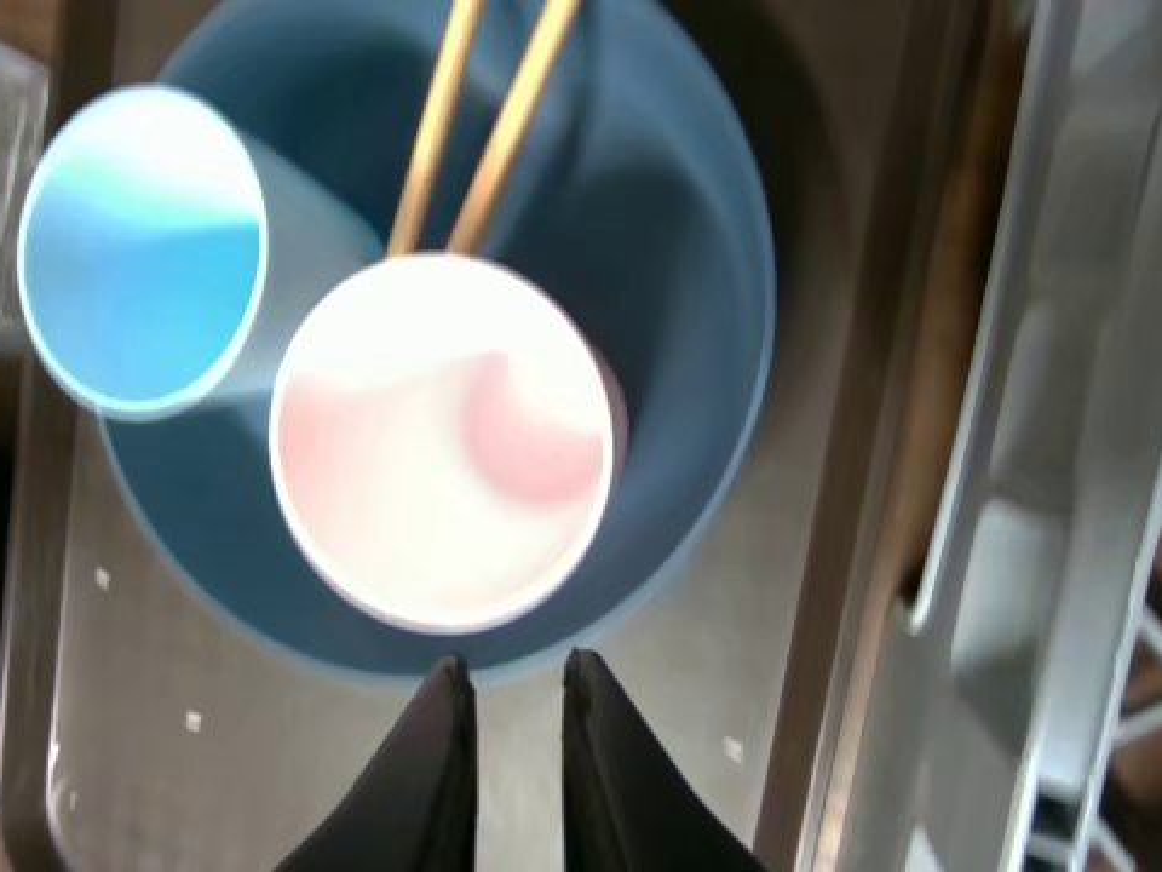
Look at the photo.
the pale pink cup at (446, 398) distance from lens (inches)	8.7
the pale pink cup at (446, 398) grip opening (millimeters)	78
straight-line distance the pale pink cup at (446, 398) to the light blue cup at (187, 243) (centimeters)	8.5
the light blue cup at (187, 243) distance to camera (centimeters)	22.0
